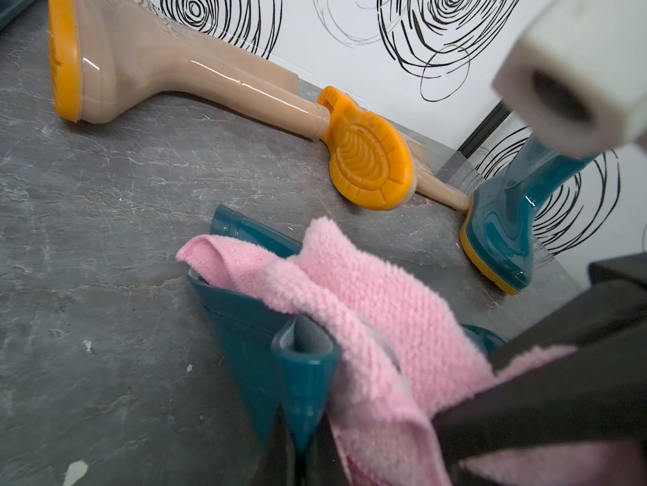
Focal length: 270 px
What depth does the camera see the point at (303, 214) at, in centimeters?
Around 28.0 cm.
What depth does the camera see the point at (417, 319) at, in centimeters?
Around 8.9 cm.
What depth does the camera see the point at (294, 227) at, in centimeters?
Around 26.0 cm.
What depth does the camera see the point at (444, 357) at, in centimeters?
Around 8.6 cm.
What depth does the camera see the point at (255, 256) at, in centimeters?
Around 13.5 cm.
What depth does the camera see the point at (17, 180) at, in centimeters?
Around 15.6 cm.
